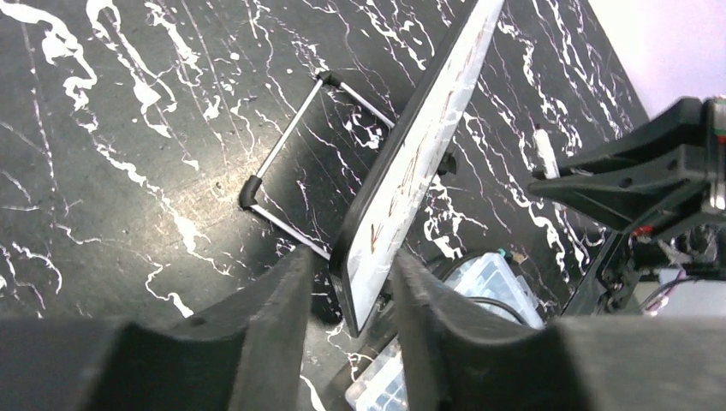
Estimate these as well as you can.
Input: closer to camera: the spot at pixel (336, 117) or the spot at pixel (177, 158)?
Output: the spot at pixel (177, 158)
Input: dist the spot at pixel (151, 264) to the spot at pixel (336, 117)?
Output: about 20.2 cm
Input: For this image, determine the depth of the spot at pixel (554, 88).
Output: about 52.9 cm
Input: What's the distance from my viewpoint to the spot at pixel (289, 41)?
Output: about 34.2 cm
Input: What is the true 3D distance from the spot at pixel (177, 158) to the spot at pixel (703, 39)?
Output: about 76.5 cm
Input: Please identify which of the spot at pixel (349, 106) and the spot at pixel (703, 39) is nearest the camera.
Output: the spot at pixel (349, 106)
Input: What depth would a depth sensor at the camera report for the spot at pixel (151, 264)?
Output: about 26.4 cm
